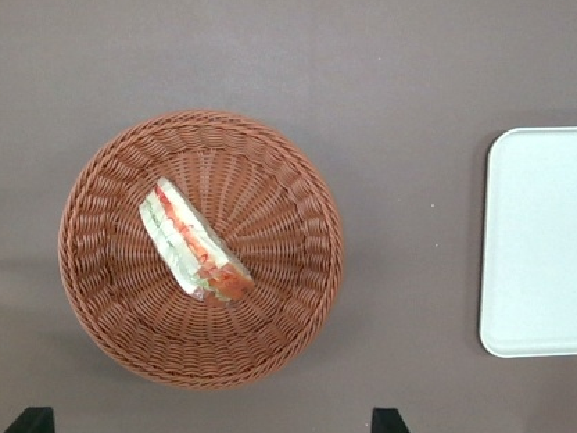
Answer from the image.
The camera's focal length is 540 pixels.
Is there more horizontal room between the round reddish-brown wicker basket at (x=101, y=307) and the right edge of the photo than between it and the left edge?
yes
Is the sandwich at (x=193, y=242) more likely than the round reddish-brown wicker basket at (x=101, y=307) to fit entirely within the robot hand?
yes
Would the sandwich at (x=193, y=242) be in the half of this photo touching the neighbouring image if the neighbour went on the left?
yes
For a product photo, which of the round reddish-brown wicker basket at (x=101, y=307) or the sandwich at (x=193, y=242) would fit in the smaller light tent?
the sandwich
